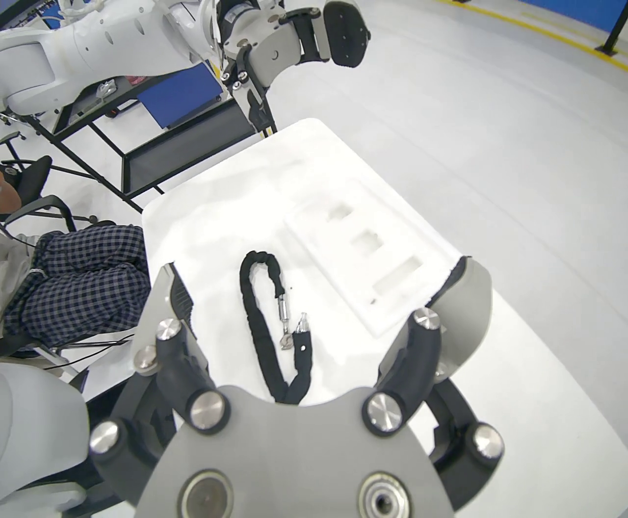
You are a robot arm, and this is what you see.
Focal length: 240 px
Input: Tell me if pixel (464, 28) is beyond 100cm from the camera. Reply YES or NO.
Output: YES
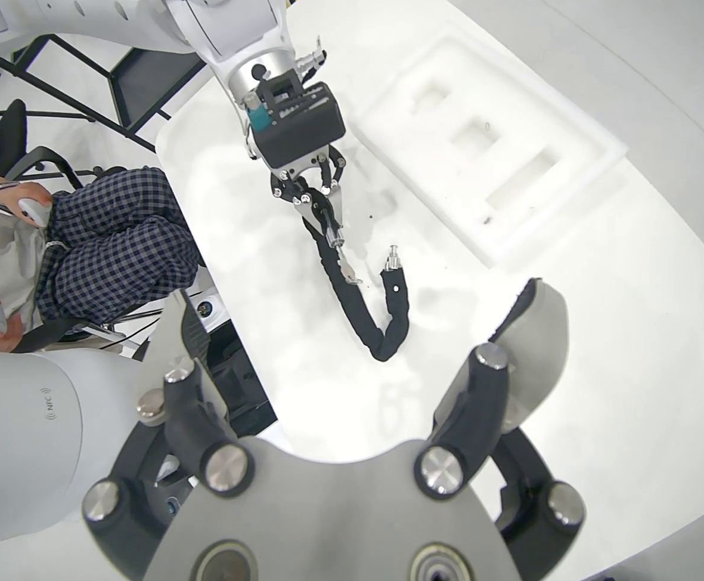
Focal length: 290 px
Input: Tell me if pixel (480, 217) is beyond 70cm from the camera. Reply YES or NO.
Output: NO
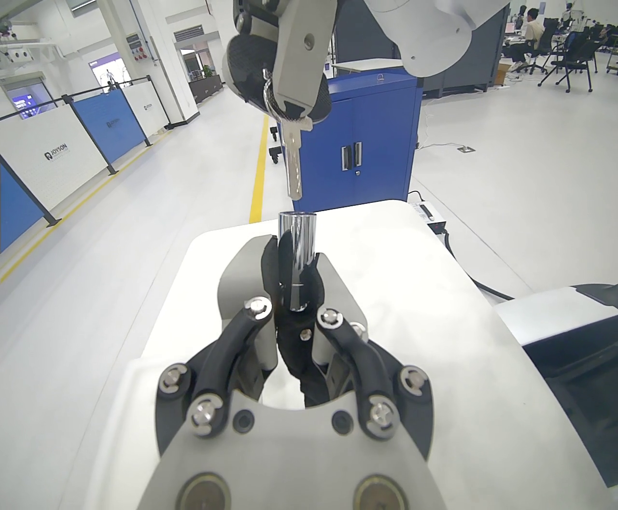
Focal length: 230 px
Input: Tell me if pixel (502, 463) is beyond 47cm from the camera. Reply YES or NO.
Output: NO
